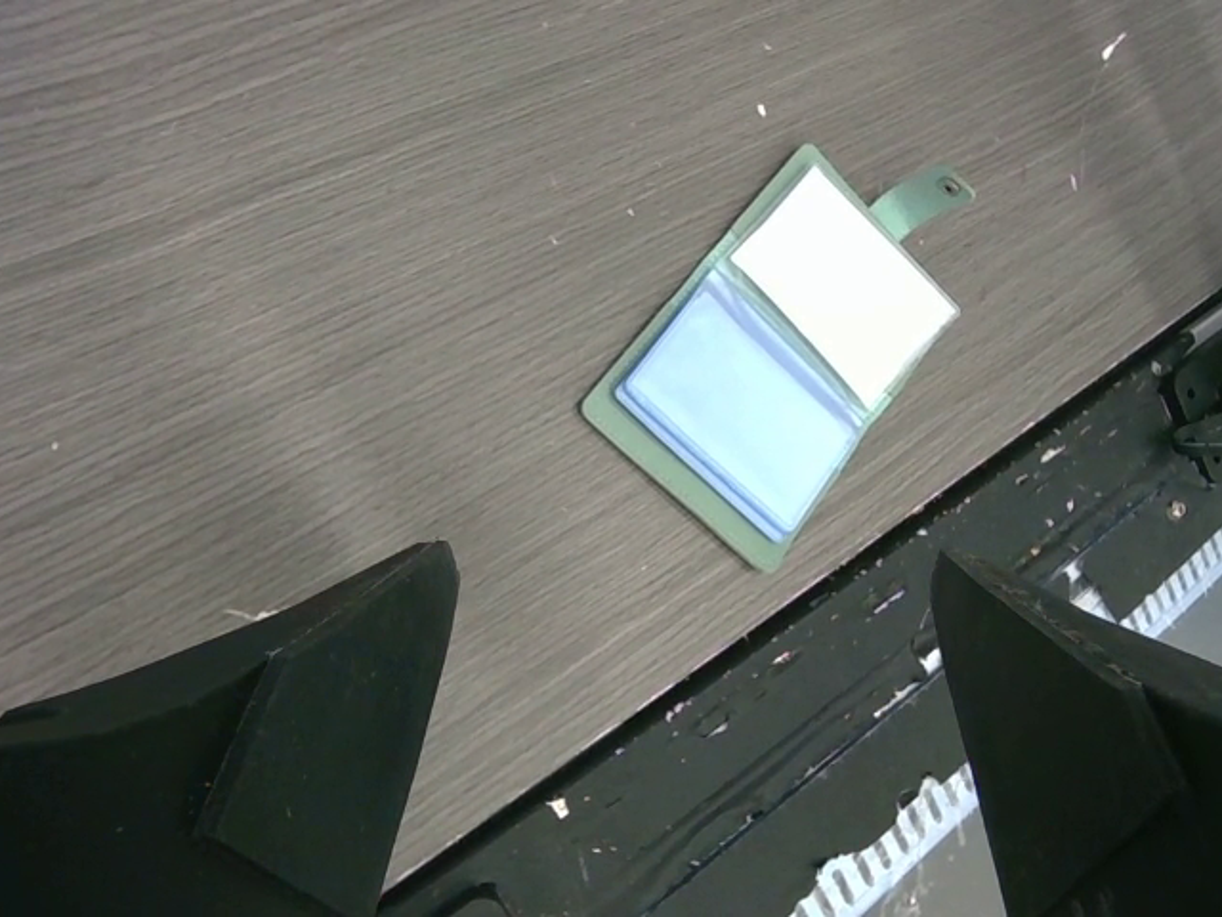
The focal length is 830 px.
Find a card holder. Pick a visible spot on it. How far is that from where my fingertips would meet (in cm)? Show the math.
Where the fingertips would meet: at (688, 563), depth ≈ 14.9 cm
Card holder: at (737, 402), depth ≈ 33.3 cm
Ahead = object depth − fingertip depth = 33.3 − 14.9 = 18.4 cm
Right of the fingertips ≈ 1.6 cm
Down from the fingertips ≈ -4.2 cm
Total distance = √(ahead² + right² + down²) = √(18.4² + 1.6² + (-4.2)²) = 18.9 cm
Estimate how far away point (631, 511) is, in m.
0.32
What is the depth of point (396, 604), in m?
0.12
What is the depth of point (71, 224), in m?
0.25
